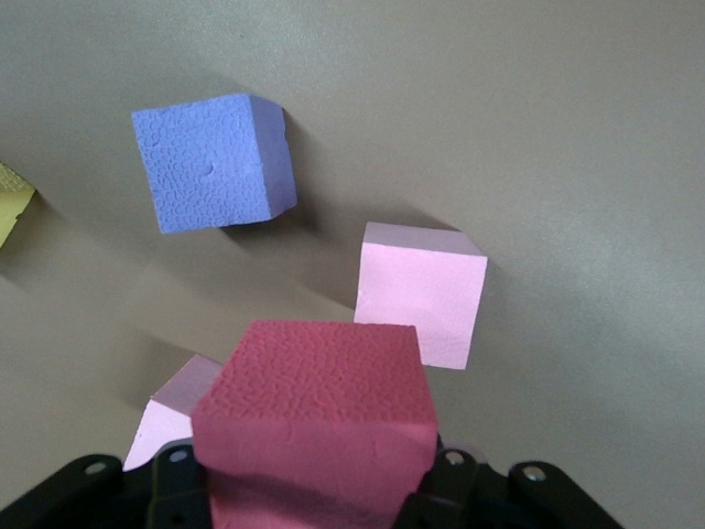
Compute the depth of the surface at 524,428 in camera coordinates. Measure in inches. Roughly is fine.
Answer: 11 in
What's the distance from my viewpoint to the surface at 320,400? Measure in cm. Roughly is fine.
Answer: 11 cm
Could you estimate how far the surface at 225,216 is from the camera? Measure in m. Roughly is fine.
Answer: 0.21 m
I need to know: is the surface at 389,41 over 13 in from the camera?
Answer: no
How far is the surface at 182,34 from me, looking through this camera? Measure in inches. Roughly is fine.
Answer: 10 in
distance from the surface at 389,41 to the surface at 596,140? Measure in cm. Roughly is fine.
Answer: 13 cm
